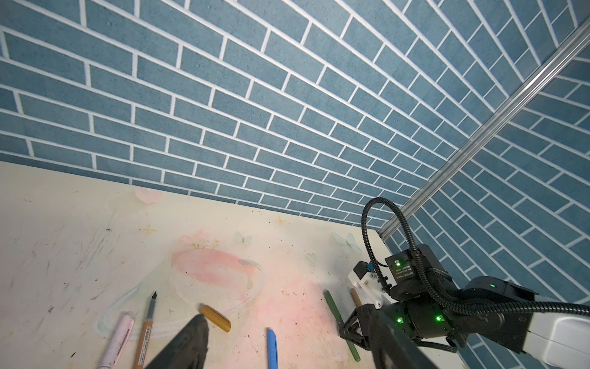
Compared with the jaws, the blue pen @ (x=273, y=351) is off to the left.
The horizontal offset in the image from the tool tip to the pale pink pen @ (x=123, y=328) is 225 mm to the left.
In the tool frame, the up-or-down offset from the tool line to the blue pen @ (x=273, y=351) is 283 mm down.
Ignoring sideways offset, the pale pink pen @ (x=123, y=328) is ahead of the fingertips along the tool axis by 125 mm.
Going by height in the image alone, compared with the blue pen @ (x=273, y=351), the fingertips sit higher.
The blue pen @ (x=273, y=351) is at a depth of 353 mm.
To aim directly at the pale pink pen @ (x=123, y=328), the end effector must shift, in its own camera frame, down.
